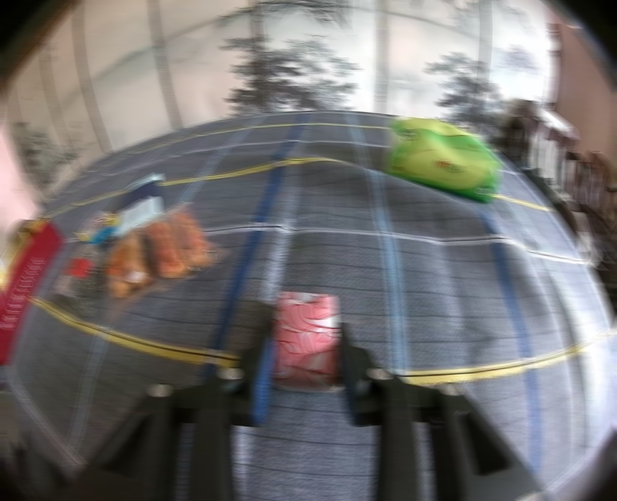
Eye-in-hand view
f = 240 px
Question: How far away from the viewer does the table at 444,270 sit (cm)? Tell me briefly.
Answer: Estimated at 15.2 centimeters.

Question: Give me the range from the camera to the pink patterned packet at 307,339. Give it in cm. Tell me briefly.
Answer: Maybe 10.3 centimeters.

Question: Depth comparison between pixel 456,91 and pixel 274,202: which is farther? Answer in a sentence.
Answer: Pixel 456,91 is deeper.

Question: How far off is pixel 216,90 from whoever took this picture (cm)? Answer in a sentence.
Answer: The depth is 77.7 centimeters.

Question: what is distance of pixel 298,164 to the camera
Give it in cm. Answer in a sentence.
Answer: The depth is 24.6 centimeters.

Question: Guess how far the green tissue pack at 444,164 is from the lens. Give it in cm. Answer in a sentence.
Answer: The green tissue pack at 444,164 sits about 19.8 centimeters away.

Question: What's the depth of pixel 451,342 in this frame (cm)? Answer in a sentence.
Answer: It's 11.8 centimeters away.

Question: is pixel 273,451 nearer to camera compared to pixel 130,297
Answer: yes

